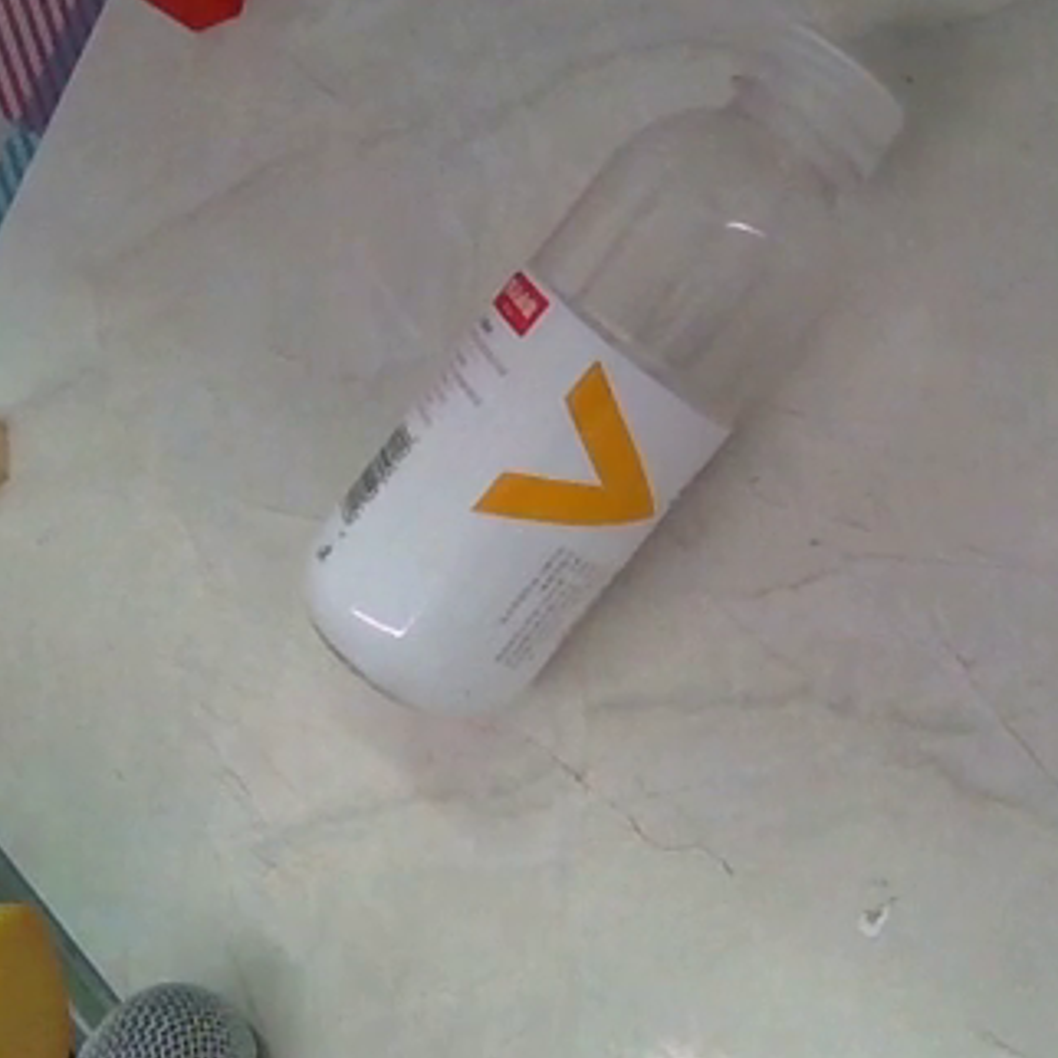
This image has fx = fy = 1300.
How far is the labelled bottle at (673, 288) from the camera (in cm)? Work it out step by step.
True size ≈ 18.3 cm
Endpoints: (363, 676), (854, 63)
Size in the image = √((854 - 363)² + (676 - 63)²) = 785 px
Distance from the camera = focal length × true size / size in the image = 1300 × 18.3 / 785 = 30.3 cm
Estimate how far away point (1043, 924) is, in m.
0.27
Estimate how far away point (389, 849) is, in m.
0.37
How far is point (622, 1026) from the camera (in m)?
0.31
